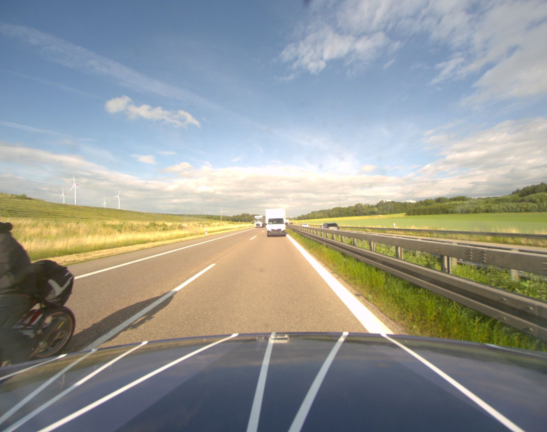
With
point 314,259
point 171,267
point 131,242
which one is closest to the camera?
point 171,267

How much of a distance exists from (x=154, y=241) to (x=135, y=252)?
27.3ft

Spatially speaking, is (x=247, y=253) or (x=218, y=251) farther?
(x=218, y=251)

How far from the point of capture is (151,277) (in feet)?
22.9

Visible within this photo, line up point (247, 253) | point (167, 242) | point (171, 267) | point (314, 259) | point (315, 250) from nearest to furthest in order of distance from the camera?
point (171, 267) → point (314, 259) → point (315, 250) → point (247, 253) → point (167, 242)

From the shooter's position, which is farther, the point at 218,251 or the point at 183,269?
the point at 218,251

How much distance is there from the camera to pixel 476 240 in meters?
16.9

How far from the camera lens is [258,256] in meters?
10.4

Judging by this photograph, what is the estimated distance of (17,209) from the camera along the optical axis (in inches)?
1536

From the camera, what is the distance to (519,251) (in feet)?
37.6

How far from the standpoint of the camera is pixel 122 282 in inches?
253

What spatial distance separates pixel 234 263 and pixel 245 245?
6.79 meters

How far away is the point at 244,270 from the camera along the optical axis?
737 centimetres

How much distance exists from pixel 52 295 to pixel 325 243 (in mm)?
8791

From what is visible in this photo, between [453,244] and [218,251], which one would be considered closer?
[218,251]

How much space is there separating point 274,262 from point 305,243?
19.1 ft

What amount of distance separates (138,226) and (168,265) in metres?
38.9

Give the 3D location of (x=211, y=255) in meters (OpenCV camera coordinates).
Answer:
(-3.27, 2.08, 11.26)

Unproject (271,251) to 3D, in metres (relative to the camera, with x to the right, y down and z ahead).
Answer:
(-0.14, 2.01, 11.93)

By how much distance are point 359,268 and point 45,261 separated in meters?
15.3

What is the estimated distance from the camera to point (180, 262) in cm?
953

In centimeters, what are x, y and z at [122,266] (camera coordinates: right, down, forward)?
(-645, 215, 906)

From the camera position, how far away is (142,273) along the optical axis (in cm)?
751
